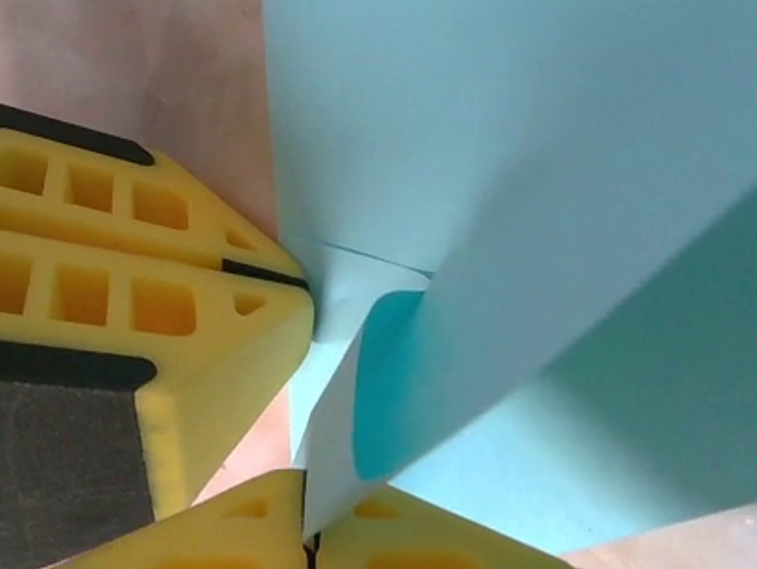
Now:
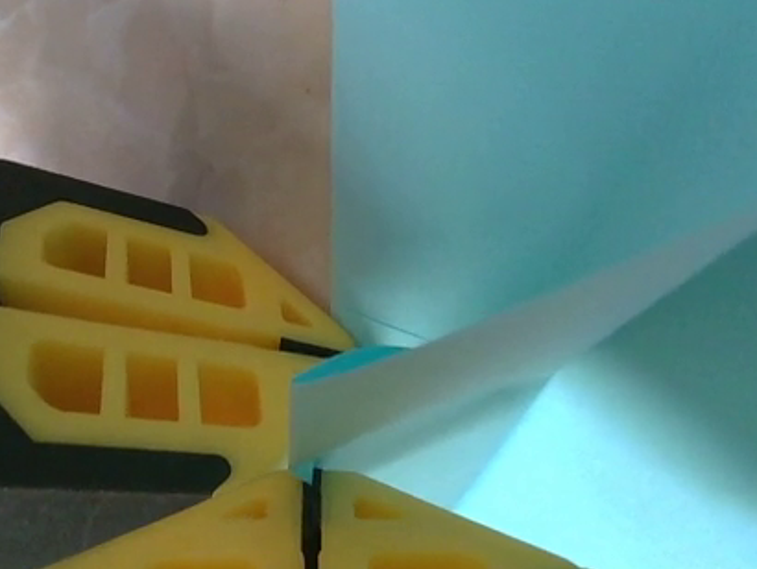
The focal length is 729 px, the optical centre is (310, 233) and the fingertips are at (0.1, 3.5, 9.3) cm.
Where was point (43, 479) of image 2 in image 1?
out of view
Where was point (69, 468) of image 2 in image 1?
out of view
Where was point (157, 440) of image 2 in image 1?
[81, 341]
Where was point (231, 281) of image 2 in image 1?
[175, 207]
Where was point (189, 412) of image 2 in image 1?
[118, 319]
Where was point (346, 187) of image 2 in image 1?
[280, 105]
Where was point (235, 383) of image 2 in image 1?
[170, 297]
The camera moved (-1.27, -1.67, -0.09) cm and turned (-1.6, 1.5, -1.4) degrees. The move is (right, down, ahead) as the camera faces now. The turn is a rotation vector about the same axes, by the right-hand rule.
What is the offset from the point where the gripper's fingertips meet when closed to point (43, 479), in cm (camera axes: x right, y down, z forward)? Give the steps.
Match in image 1: out of view, so can't triangulate
Depth by eye ~ 8.5 cm
Right of the camera = (x - centre x) * depth / focal length = (43 - 310) * 8.5 / 729 = -3.1 cm
Down from the camera = (y - centre y) * depth / focal length = (479 - 233) * 8.5 / 729 = 2.9 cm
From the fingertips = (right, down, depth) - fingertips = (-3.1, 2.9, 8.5) - (0.1, 3.5, 9.3) = (-3.2, -0.6, -0.8) cm
Between the fingers? maybe
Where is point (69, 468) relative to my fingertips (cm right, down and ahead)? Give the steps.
Match in image 1: out of view, so can't triangulate
Depth by eye ~ 8.7 cm
Right of the camera = (x - centre x) * depth / focal length = (69 - 310) * 8.7 / 729 = -2.9 cm
Down from the camera = (y - centre y) * depth / focal length = (468 - 233) * 8.7 / 729 = 2.8 cm
From the fingertips = (right, down, depth) - fingertips = (-2.9, 2.8, 8.7) - (0.1, 3.5, 9.3) = (-3.0, -0.7, -0.6) cm
Between the fingers? maybe
